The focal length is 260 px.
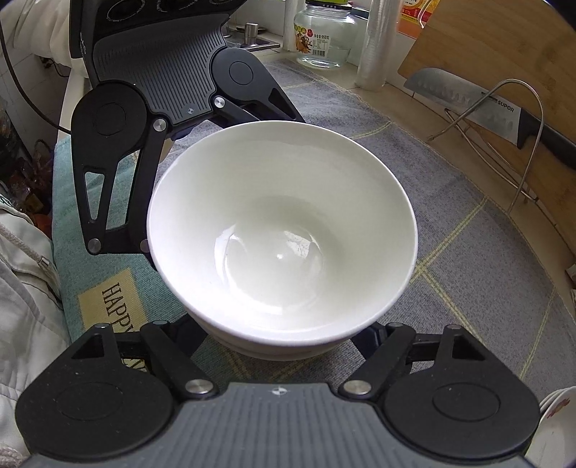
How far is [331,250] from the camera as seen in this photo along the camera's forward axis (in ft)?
0.437

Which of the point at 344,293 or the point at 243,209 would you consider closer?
the point at 344,293

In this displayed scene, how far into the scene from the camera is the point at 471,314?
17.4 centimetres

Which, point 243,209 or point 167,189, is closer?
point 167,189

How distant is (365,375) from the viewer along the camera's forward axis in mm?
61

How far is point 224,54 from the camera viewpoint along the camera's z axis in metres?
0.134

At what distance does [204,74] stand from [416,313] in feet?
0.705

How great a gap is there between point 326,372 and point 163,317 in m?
0.114

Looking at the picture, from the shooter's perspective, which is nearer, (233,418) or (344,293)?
(233,418)

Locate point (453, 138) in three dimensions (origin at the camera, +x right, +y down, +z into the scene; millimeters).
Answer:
(258, -158, 311)

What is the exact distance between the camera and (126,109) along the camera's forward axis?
0.352 feet

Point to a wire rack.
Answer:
[522, 144]

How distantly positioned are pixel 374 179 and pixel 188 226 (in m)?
0.086

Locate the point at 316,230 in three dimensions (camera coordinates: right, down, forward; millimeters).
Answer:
(20, -8, 138)

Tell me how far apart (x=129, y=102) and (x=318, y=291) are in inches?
5.39

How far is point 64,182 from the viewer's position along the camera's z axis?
0.763 feet

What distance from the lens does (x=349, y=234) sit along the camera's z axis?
0.418 feet

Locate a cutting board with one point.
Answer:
(504,47)

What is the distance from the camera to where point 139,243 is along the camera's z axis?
121 mm

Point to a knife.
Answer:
(504, 111)
